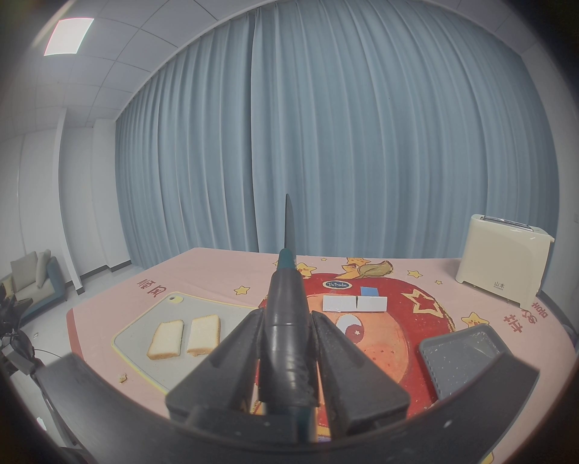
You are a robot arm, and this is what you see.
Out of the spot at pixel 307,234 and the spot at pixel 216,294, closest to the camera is the spot at pixel 216,294.
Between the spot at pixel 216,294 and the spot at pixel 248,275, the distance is 105 millimeters.
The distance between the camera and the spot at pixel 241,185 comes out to 1029 millimeters.
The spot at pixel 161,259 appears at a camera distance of 1640 millimeters.
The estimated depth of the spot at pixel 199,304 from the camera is 285 millimeters.
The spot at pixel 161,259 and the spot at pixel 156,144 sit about 1369 millimeters from each other.
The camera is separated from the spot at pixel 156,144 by 1229 millimeters.
